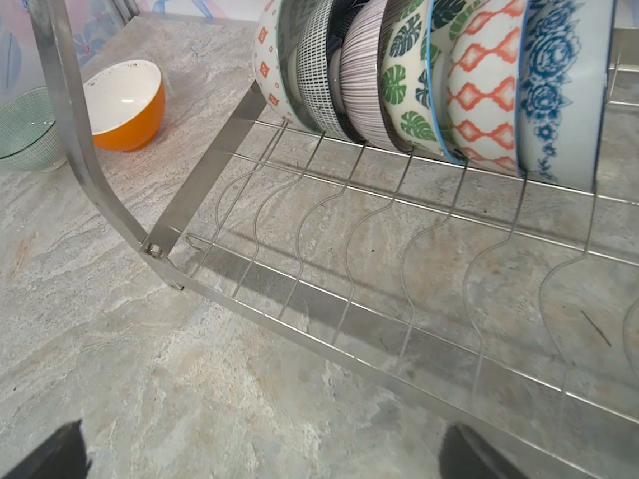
**To tow the blue floral bowl at (x=567, y=41) toward the nearer side edge of the picture, do you pull it right?
(a) yes
(b) no**
a

**Swinging the camera left or right: which one points it more away from the rack at (x=608, y=323)?
(a) left
(b) right**
a

